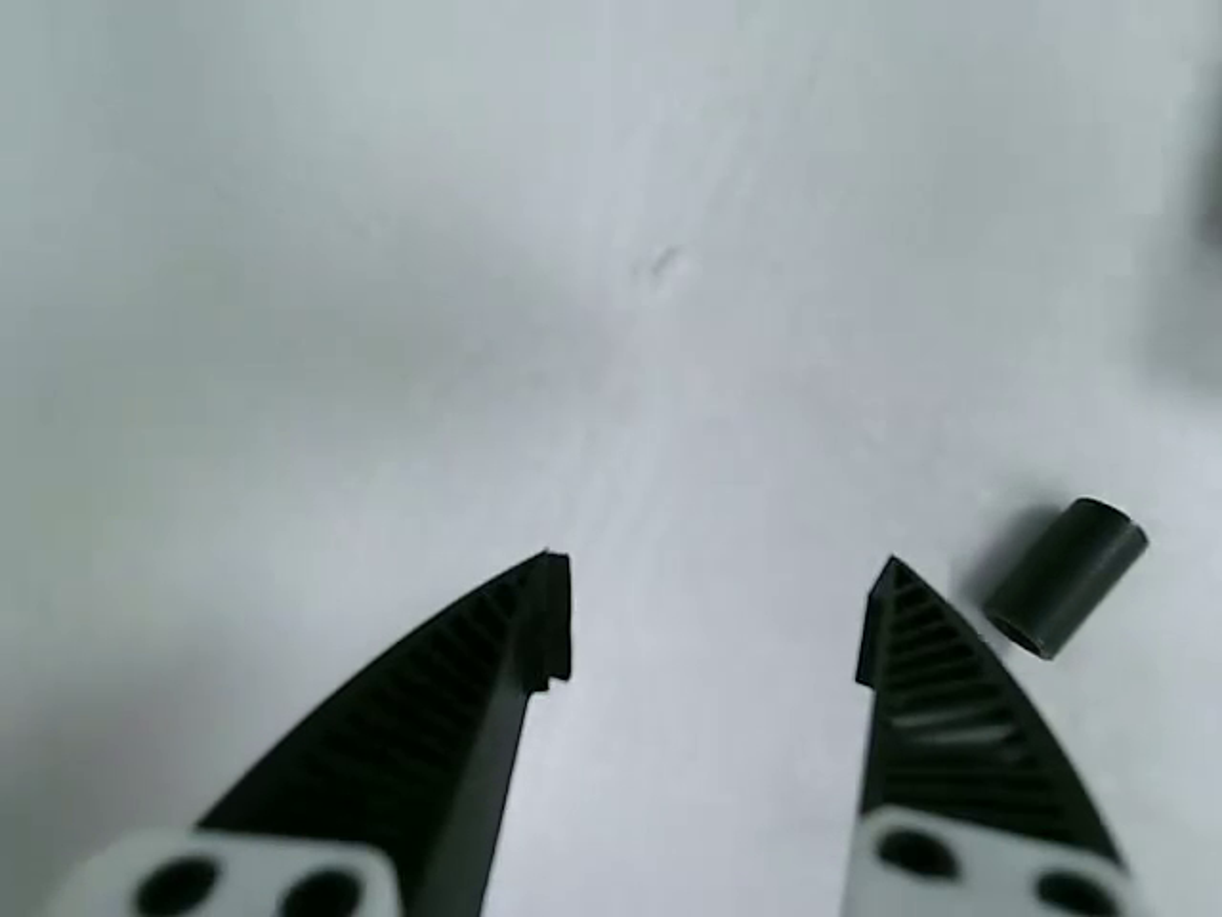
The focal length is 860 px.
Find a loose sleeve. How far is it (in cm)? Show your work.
Location: (1068, 579)
Endpoints: (1012, 638), (1119, 511)
Size in the image = √((1119 - 1012)² + (638 - 511)²) = 166 px
Real size ≈ 3.5 cm
Depth = focal length · real size / size in the image = 860 · 3.5 / 166 = 18.1 cm
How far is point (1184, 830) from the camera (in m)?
0.194
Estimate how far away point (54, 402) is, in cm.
19.3
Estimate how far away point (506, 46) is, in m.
0.197
